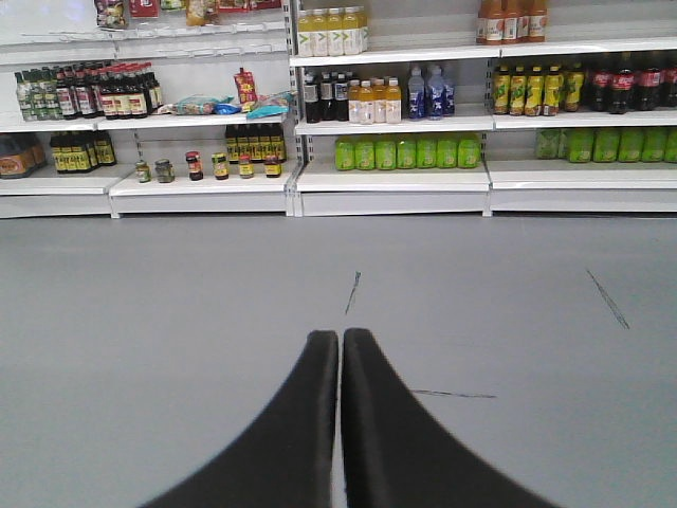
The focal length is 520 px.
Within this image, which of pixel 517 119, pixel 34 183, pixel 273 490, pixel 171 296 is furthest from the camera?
pixel 34 183

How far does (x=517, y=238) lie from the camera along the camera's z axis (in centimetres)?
219.8

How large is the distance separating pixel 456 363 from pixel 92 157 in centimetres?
230.1

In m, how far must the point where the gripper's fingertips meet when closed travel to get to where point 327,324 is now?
1.630

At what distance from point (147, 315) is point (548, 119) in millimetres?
1820

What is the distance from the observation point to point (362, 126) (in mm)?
2387

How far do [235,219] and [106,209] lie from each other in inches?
26.94

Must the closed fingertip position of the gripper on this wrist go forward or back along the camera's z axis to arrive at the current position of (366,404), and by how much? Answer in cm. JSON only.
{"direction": "back", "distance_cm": 3.5}

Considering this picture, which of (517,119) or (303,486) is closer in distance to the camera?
(303,486)

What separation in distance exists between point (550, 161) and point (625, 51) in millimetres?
555

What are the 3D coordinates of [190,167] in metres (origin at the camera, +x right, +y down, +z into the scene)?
(-0.713, -0.353, 2.606)

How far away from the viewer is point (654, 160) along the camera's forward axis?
2.419 m

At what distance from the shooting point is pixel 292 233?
2385 mm

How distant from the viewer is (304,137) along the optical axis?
2.782m

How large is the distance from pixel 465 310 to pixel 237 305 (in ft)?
2.605

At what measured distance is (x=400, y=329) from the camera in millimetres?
1680

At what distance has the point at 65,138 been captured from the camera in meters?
2.824

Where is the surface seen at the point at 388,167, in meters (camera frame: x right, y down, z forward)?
(0.265, -0.350, 2.571)

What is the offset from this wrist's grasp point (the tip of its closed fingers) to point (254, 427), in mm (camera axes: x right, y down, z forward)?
(-12, -2, -43)

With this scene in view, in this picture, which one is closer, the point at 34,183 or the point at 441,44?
the point at 441,44

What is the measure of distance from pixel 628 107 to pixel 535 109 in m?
0.398

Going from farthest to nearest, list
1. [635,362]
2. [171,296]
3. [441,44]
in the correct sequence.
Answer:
[441,44]
[171,296]
[635,362]

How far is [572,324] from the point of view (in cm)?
164.9

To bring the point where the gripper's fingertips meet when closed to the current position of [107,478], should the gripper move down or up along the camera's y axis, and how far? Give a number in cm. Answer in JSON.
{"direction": "down", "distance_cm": 52.8}

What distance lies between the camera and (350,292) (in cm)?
189.5

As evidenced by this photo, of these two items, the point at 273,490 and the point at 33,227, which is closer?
the point at 273,490

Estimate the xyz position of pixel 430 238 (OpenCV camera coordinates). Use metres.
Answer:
(0.409, -0.001, 2.250)
